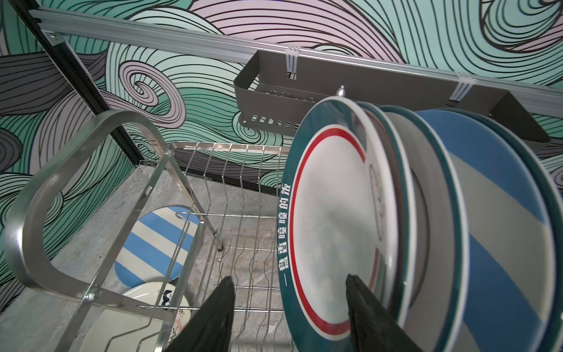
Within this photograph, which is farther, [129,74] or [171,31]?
[129,74]

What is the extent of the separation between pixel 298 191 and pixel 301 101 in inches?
4.26

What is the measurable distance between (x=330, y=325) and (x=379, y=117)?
0.147 m

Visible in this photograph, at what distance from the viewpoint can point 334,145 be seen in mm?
176

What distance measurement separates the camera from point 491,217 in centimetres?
10.7

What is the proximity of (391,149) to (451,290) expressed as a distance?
62mm

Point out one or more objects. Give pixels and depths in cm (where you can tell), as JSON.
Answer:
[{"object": "blue-striped plate", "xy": [502, 228], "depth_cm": 10.2}, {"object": "steel dish rack", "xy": [30, 213]}, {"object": "red ring", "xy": [329, 213]}]

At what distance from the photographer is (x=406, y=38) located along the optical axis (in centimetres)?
31.4

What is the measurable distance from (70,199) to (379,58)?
32.55 inches

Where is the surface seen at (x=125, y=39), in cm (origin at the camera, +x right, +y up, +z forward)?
(-33.5, 25.6, 40.3)

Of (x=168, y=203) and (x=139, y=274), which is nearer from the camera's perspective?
(x=139, y=274)

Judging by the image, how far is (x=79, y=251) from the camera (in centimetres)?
49.7

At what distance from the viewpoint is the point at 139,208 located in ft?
0.727

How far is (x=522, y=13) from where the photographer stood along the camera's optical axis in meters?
0.264

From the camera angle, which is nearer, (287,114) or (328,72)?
(287,114)

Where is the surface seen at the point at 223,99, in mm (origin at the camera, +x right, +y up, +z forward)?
(-160, 166, 474)

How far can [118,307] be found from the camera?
203 mm

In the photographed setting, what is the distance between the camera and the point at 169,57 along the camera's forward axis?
0.426 metres
